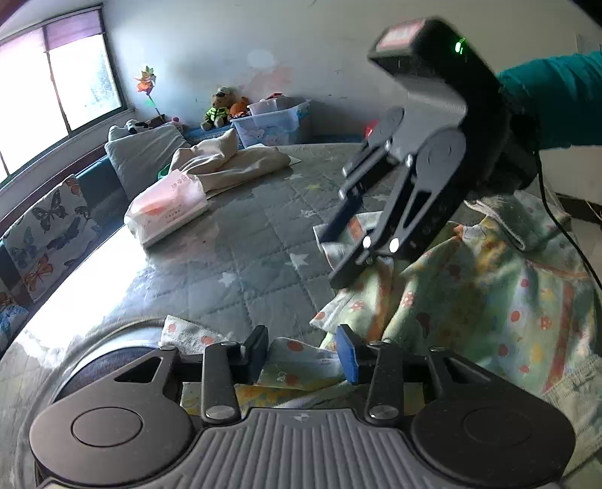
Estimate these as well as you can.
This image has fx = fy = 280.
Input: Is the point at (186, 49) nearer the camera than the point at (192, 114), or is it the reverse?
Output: point at (186, 49)
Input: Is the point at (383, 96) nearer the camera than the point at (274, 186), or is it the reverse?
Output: point at (274, 186)
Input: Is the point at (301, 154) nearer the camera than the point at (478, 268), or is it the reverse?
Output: point at (478, 268)
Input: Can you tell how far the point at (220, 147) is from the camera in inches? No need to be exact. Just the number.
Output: 19
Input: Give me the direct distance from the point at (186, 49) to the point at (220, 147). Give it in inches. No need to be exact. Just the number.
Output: 74
